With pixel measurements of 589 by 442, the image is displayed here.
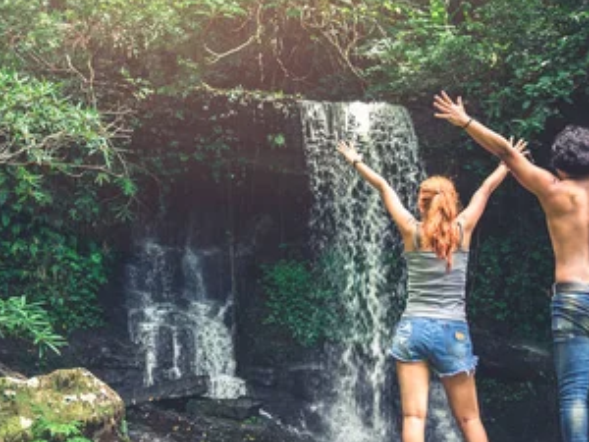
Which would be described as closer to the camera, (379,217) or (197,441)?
(197,441)

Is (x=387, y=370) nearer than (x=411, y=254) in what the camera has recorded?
No

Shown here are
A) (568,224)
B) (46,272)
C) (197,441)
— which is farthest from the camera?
(46,272)

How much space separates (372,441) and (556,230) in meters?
8.38

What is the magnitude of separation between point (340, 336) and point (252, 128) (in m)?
3.96

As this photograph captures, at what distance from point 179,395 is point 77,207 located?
3.78 metres

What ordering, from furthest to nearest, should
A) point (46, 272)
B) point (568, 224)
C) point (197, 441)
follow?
1. point (46, 272)
2. point (197, 441)
3. point (568, 224)

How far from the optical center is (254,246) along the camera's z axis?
14.1m

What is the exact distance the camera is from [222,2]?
12.9m

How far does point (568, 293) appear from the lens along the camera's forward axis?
412 cm

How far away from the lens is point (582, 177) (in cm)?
425

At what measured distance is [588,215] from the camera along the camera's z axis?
13.6 feet

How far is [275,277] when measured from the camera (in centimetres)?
1370

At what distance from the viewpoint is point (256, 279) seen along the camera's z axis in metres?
13.9

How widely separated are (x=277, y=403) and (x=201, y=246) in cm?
330

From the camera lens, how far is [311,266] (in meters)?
13.6

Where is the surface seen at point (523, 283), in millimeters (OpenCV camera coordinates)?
(3926, 1086, 12861)

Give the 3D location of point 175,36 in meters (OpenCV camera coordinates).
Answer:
(-2.13, -3.29, 12.93)

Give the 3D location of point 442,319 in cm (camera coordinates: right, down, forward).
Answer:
(85, 57, 429)

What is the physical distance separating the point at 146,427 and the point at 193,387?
142 centimetres

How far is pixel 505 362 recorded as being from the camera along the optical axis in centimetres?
1253

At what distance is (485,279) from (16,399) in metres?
8.91

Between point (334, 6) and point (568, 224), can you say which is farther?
point (334, 6)
